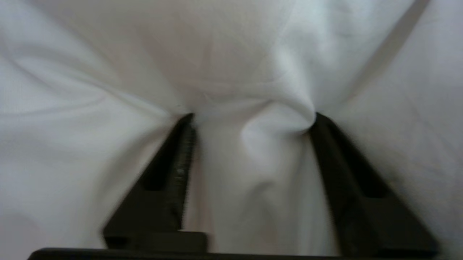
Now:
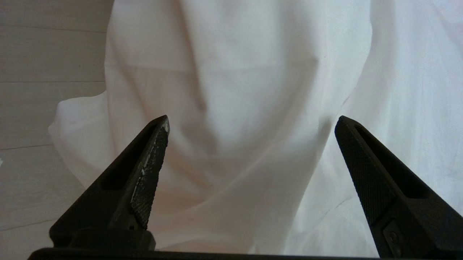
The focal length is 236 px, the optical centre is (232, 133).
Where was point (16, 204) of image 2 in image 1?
out of view
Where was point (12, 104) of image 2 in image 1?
out of view
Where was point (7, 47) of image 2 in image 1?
out of view
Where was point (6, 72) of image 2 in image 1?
out of view
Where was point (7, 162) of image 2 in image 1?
out of view
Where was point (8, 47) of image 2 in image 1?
out of view
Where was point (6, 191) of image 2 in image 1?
out of view
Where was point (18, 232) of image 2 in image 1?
out of view
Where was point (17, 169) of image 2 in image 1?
out of view
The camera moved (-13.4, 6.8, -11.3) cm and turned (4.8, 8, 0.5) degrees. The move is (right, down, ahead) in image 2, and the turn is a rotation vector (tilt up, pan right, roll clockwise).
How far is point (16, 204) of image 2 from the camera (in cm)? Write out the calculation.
In image 1: out of view, so can't triangulate
Depth ~ 55.3 cm
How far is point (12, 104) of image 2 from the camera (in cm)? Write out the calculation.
In image 1: out of view, so can't triangulate
Depth ~ 62.8 cm
